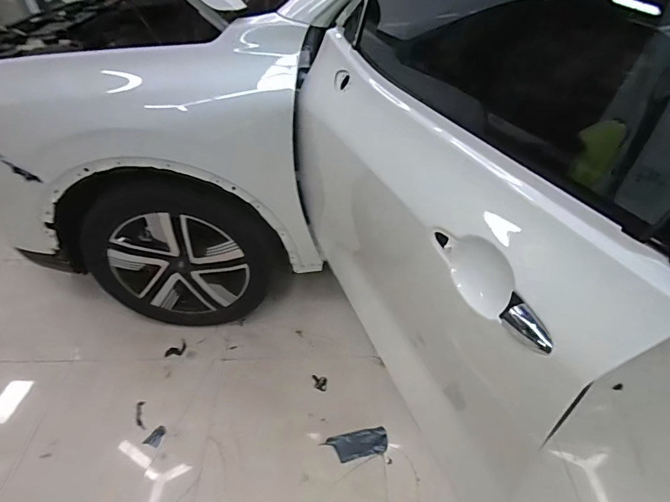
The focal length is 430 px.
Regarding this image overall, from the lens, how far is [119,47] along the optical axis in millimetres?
1471

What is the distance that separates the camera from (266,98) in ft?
4.225

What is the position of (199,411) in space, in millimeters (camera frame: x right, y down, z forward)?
(-503, 593, 1581)

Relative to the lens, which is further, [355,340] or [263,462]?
[355,340]

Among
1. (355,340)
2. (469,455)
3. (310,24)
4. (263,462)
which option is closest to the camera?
(310,24)

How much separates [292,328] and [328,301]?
0.636 feet

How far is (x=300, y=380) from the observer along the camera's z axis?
167.2cm

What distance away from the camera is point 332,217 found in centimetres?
145.9

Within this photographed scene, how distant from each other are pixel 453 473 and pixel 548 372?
433mm

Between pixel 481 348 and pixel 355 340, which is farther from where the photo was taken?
pixel 355 340

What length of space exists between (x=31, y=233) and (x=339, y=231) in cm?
112.8

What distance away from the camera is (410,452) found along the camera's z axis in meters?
1.429

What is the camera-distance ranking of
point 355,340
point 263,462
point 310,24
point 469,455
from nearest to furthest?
point 310,24
point 469,455
point 263,462
point 355,340

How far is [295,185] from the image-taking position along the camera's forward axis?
1419 millimetres

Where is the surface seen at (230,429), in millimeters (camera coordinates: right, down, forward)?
(-377, 643, 1535)

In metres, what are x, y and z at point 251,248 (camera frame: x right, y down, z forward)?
(-0.322, -0.008, 1.650)

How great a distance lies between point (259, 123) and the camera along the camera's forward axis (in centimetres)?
134.4

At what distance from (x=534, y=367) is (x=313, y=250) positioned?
825mm

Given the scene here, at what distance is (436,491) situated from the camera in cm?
133.9

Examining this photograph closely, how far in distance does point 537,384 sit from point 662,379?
0.717 m

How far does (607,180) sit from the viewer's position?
1.406 metres

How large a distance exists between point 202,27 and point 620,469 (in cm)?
229.0

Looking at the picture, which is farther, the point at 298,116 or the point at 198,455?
the point at 198,455
